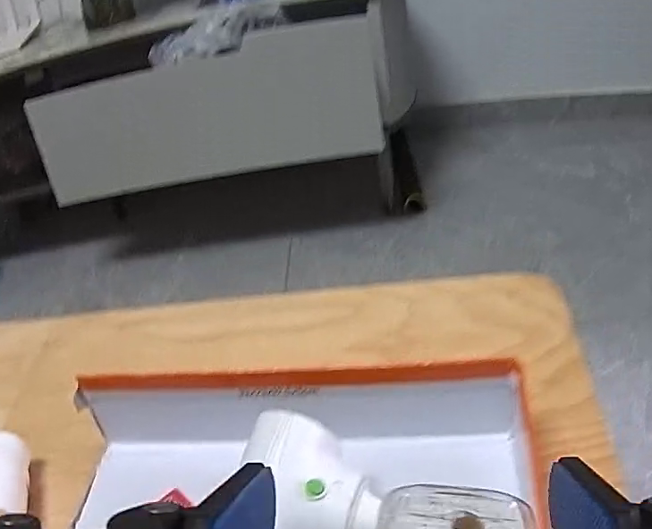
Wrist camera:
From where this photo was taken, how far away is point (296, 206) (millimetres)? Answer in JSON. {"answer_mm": 1367}
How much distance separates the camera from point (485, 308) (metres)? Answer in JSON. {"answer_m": 0.398}
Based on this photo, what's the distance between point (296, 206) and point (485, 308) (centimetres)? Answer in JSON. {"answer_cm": 99.3}
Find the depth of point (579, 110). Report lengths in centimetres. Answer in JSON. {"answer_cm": 148.8}
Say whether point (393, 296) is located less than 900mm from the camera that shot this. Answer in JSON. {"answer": true}
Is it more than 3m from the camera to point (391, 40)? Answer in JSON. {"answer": false}
